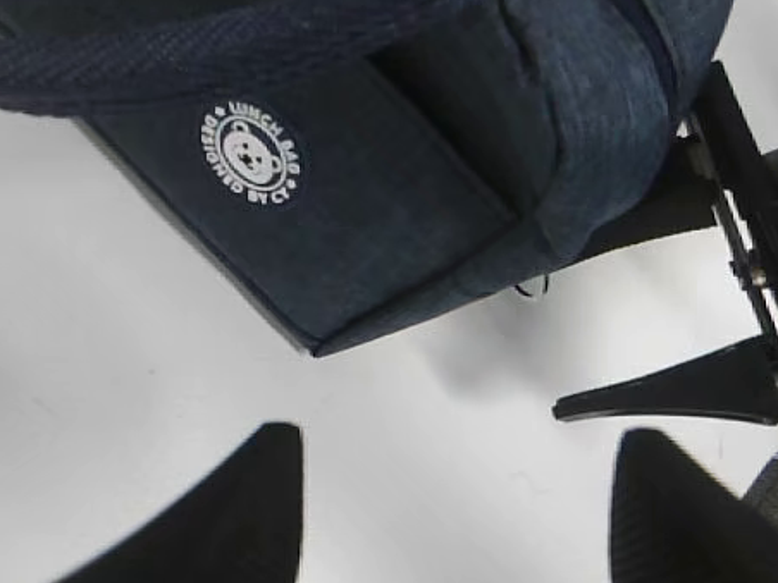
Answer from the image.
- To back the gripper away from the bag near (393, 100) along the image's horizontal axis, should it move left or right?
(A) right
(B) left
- A
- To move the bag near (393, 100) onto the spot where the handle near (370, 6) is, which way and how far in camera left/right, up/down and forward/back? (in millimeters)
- left by 0 millimetres / up by 5 millimetres / back by 57 millimetres
